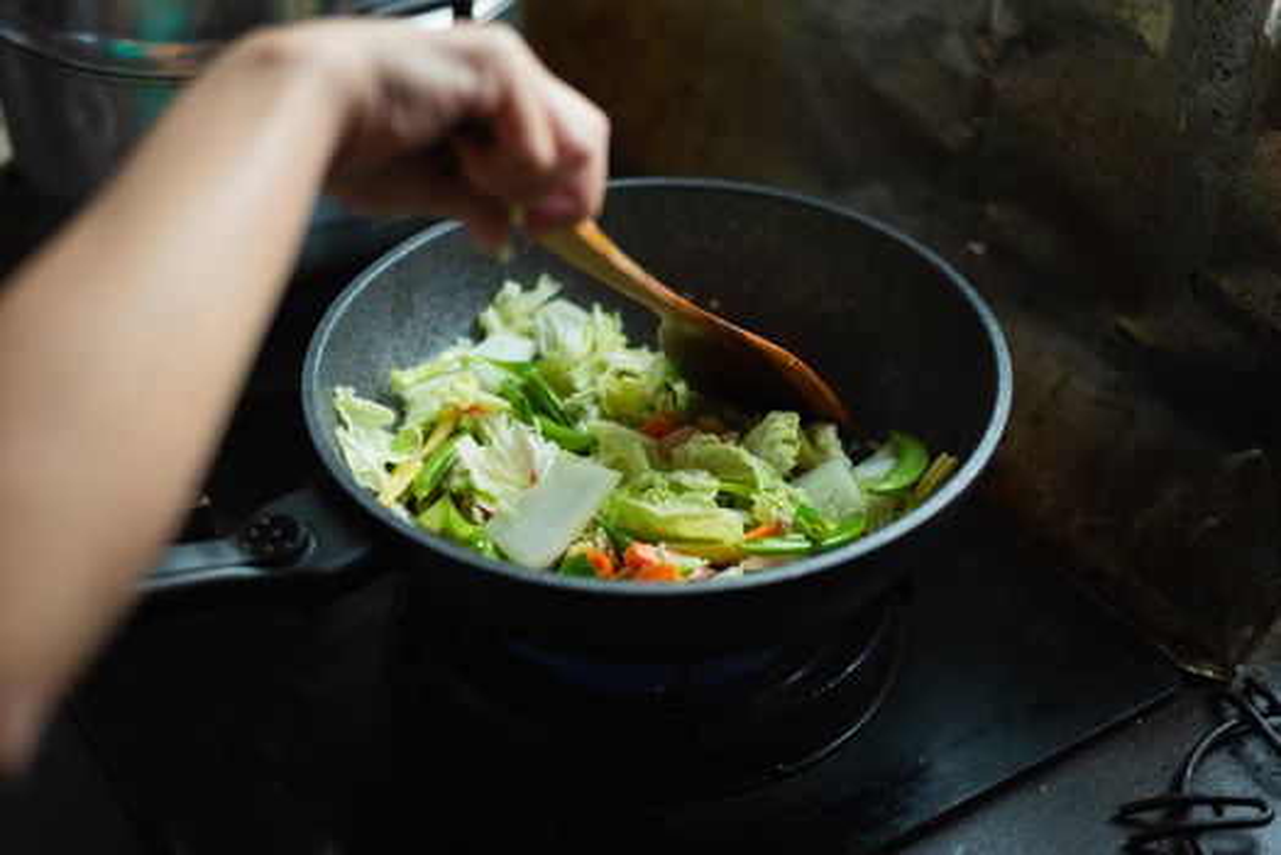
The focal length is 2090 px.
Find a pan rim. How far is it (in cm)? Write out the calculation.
Pixel: (707, 587)
Opposite edges: (311, 426), (1010, 396)
Span in pixels = √((1010 − 311)² + (426 − 396)²) = 700 px
Real span ≈ 25.9 cm
Depth = focal length × real span ÷ span in pixels = 2090 × 25.9 ÷ 700 = 77.3 cm
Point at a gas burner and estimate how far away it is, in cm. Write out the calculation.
Pixel: (646, 707)
Opposite edges: (411, 707), (881, 702)
Span in pixels = √((881 − 411)² + (707 − 702)²) = 470 px
Real span ≈ 18.9 cm
Depth = focal length × real span ÷ span in pixels = 2090 × 18.9 ÷ 470 = 84.0 cm
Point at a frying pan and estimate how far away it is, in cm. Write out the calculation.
Pixel: (749, 282)
Opposite edges: (314, 438), (1008, 365)
Span in pixels = √((1008 − 314)² + (438 − 365)²) = 698 px
Real span ≈ 30.4 cm
Depth = focal length × real span ÷ span in pixels = 2090 × 30.4 ÷ 698 = 91.0 cm
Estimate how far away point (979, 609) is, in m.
0.918
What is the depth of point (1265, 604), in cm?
87.8
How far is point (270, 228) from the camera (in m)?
0.581
